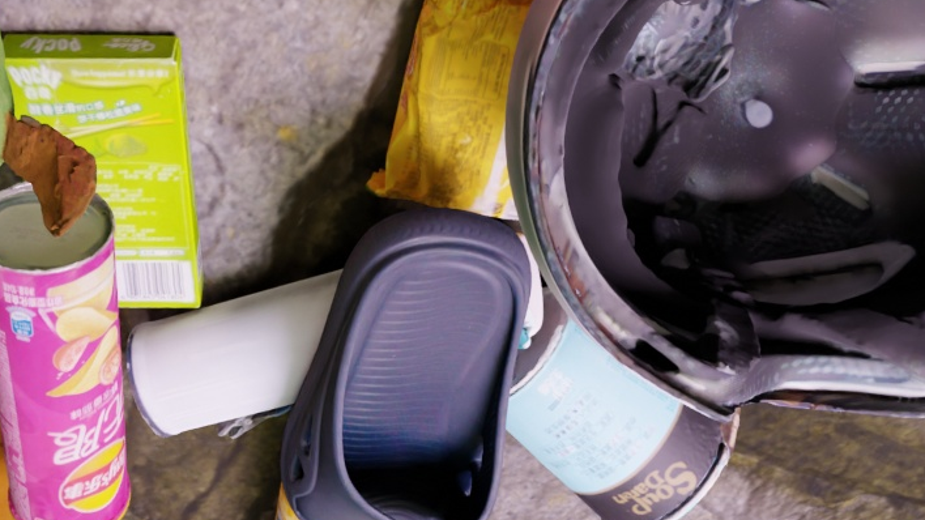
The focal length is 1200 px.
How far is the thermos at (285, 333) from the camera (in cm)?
65.3
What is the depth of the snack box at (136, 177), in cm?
61.2
